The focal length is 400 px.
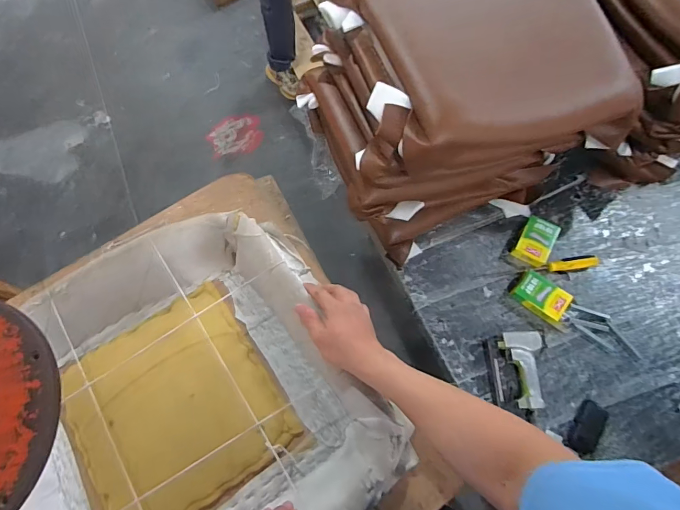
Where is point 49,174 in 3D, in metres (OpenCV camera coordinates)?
(-1.471, -0.407, 1.887)

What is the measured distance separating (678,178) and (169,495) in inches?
54.25

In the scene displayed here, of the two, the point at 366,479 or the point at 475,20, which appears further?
the point at 475,20

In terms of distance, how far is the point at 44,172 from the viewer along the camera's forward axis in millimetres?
1892

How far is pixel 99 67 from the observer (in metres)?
2.155

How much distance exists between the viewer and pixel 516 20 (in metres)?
0.902

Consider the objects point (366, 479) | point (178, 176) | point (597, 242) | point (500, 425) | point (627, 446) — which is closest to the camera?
point (500, 425)

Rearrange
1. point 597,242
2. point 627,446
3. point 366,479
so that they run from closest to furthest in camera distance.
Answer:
point 366,479, point 627,446, point 597,242

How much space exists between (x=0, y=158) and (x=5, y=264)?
61.9cm

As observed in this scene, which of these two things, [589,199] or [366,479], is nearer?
[366,479]

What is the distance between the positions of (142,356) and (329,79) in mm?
783

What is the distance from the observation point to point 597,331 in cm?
99.8

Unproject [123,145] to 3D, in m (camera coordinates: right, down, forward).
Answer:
(-1.124, -0.565, 1.973)

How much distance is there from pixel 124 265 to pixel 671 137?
3.700 ft

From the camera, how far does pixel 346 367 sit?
22.18 inches

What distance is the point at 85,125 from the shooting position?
203.1cm

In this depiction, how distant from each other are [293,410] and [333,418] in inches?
2.49

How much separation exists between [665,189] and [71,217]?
2.223 meters

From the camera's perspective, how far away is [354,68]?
92.1cm

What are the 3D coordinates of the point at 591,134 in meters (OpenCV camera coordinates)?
(0.513, -0.248, 0.894)

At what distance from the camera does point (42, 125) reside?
6.627 feet

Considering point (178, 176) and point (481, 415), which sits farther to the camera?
point (178, 176)

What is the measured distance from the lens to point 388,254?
1.036m
